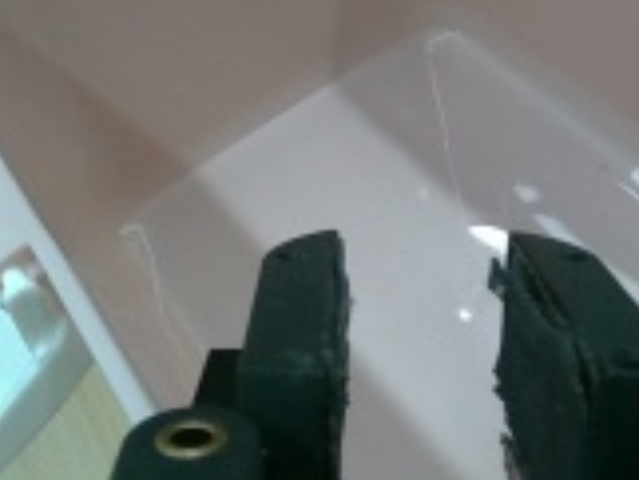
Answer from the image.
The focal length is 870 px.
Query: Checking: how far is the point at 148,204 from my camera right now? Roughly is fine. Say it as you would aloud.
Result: Twenty-nine centimetres.
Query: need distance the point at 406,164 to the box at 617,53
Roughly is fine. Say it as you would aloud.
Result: Seven centimetres.
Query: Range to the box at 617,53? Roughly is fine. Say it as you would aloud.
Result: Twenty-four centimetres.
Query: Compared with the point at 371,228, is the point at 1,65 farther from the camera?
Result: No.
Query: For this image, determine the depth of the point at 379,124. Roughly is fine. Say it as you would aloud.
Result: Twenty-nine centimetres.
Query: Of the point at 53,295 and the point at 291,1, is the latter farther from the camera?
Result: Yes.
